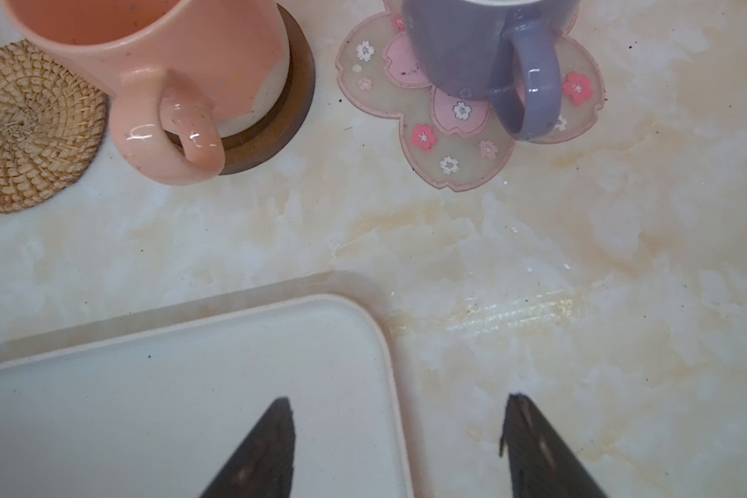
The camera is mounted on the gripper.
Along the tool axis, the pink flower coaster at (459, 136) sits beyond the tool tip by 0.159 metres.
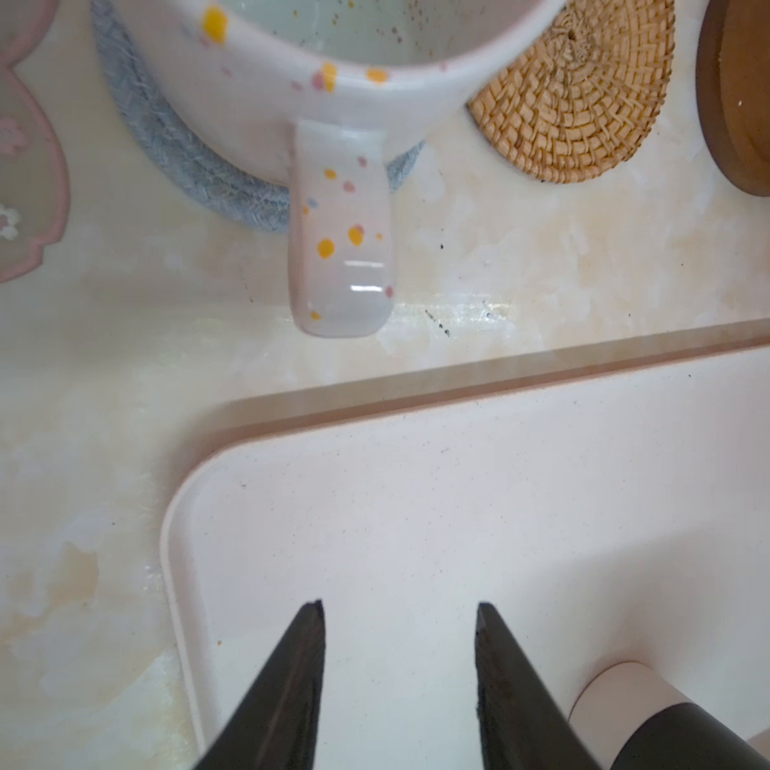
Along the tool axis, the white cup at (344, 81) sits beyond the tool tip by 0.011 metres.
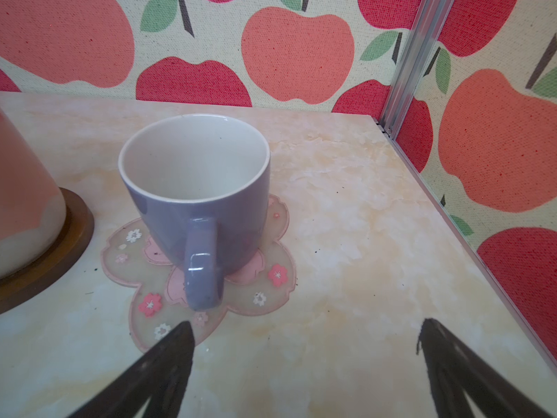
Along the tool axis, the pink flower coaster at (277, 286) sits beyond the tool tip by 0.079 metres.
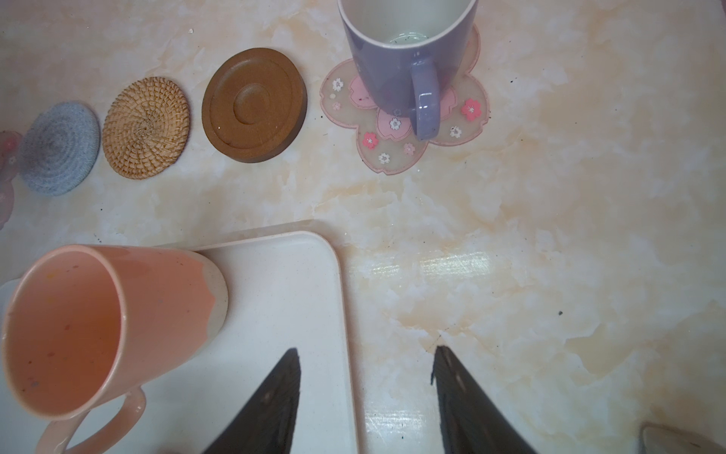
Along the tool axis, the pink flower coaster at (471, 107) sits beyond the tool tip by 0.178 metres.
